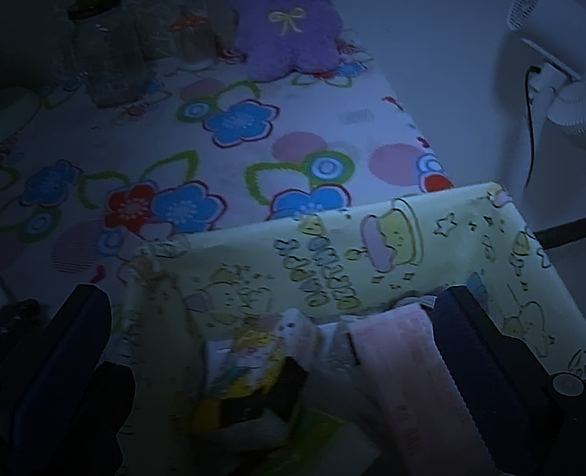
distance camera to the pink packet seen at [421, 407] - 19.5 cm
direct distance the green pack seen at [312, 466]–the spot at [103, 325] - 10.9 cm
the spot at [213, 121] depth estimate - 49.0 cm
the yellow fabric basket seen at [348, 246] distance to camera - 23.5 cm
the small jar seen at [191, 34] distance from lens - 54.5 cm
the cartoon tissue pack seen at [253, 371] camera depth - 22.3 cm
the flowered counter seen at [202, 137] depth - 47.0 cm
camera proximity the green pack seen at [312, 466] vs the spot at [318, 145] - the green pack seen at [312, 466]
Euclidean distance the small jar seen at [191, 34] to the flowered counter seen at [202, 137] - 18.1 cm
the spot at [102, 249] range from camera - 36.4 cm
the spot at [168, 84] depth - 57.0 cm
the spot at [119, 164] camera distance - 44.9 cm
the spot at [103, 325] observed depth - 10.2 cm
